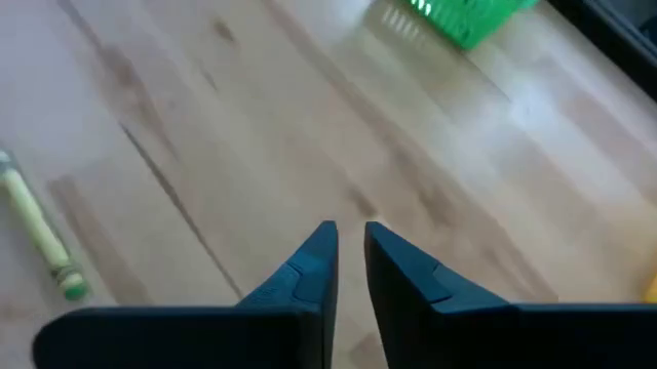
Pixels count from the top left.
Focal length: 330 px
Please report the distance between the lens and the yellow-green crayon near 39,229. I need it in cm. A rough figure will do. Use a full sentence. Seen from the camera, the yellow-green crayon near 39,229 lies at a depth of 15 centimetres.
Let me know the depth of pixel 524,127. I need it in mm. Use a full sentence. Looking through the camera, pixel 524,127 is about 244 millimetres away.
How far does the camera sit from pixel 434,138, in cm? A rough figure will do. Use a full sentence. From the viewpoint of this photo, pixel 434,138 is 22 centimetres away.
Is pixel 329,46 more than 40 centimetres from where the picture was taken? No.
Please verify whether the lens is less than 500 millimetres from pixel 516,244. Yes.
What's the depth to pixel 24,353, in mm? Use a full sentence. The distance between the lens and pixel 24,353 is 138 millimetres.
